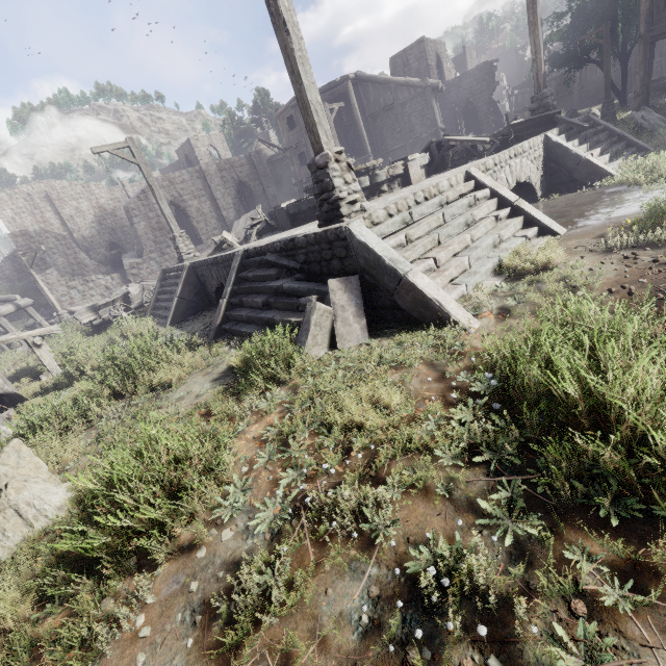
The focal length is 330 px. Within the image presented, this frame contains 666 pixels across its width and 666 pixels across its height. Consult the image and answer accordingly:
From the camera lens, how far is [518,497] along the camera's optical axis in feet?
6.93

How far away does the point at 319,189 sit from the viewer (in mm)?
6059

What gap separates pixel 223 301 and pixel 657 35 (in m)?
26.3

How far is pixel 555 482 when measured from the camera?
6.64 feet

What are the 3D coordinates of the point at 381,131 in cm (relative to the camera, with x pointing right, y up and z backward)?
(397, 1651, -2730)

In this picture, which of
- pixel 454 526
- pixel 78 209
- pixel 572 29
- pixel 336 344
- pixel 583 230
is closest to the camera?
pixel 454 526

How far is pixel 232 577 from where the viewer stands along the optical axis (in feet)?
7.64

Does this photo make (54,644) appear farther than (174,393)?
No

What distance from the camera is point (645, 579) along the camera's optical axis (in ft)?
5.32

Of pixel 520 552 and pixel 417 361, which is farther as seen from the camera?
pixel 417 361

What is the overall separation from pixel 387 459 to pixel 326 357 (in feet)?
7.67

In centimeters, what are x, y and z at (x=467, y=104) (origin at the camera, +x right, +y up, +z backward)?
(1533, 2598, -3788)

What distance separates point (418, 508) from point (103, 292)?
29.2m

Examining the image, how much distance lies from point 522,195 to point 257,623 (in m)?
11.0

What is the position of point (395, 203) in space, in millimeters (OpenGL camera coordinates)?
(1089, 2240, -5758)

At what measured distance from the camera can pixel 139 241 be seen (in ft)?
86.1

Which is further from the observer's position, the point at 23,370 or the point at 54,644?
the point at 23,370

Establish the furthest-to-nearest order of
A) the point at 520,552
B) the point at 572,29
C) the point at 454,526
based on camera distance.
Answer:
the point at 572,29
the point at 454,526
the point at 520,552

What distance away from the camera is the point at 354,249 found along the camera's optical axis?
518cm

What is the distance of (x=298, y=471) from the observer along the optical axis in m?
2.99

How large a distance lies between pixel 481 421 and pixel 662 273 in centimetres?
330

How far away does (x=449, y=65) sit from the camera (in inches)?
1506

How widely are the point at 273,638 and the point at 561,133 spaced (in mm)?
13259
